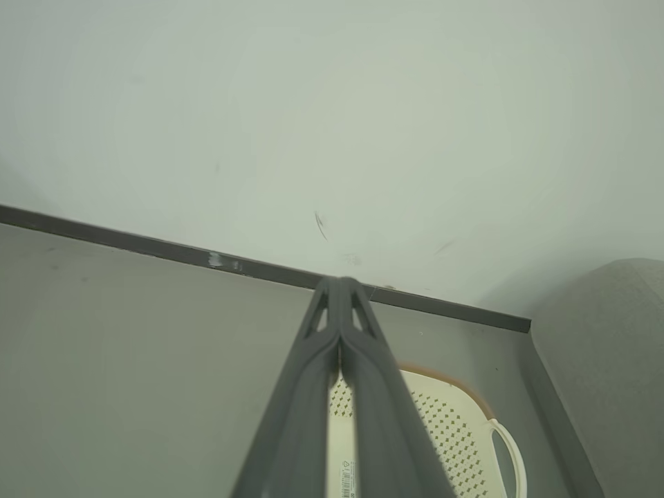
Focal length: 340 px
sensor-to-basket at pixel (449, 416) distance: 19.0 in
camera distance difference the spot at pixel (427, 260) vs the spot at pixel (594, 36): 10.8 in
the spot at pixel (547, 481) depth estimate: 21.2 in
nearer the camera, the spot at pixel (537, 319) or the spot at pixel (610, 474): the spot at pixel (610, 474)
